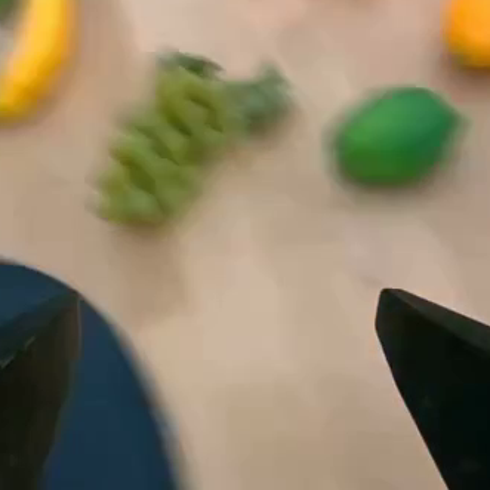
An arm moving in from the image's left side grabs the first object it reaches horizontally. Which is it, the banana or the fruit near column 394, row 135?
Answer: The banana
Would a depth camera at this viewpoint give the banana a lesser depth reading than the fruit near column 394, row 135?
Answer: No
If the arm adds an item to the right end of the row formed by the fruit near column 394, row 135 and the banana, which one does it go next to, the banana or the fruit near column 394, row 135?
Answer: The fruit
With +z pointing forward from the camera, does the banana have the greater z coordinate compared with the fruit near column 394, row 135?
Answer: Yes
